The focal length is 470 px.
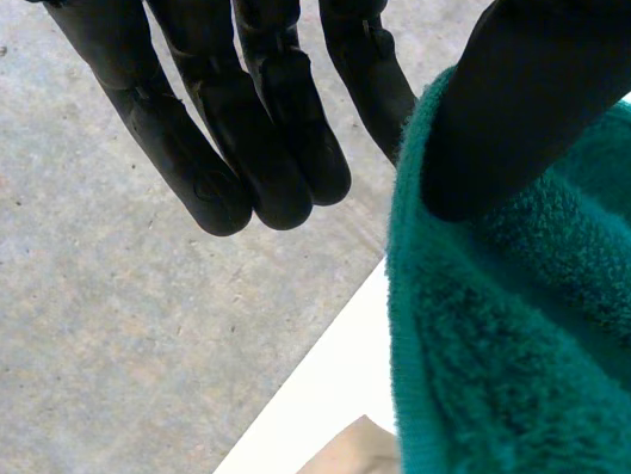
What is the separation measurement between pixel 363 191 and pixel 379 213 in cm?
3.9

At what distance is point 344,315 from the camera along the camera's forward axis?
62.5 centimetres

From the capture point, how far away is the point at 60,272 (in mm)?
531

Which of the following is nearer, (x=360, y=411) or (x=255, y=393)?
(x=360, y=411)

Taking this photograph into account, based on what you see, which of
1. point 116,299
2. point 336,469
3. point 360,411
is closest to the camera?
point 336,469

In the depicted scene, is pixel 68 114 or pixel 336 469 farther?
pixel 68 114

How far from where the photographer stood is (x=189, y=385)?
0.58 meters

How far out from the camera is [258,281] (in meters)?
0.60

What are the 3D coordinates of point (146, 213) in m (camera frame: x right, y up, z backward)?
(-0.198, 0.028, -0.556)

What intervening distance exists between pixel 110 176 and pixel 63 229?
0.255ft

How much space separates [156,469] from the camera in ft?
1.89

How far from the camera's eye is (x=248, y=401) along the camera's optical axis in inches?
23.91

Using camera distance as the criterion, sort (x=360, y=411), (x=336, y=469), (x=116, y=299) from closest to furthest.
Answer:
(x=336, y=469) < (x=360, y=411) < (x=116, y=299)

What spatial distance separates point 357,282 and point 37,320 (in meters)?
0.39

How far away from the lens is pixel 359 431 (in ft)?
1.10

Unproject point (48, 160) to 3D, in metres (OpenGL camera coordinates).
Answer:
(-0.292, 0.084, -0.521)

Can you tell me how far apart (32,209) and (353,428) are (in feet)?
1.36

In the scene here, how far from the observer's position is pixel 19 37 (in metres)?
0.51

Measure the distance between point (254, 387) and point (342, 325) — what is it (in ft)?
0.46

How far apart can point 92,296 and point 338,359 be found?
291mm

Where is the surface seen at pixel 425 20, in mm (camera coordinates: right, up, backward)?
(158, 310, -661)

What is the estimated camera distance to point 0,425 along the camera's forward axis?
0.52m

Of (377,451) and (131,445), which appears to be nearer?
(377,451)
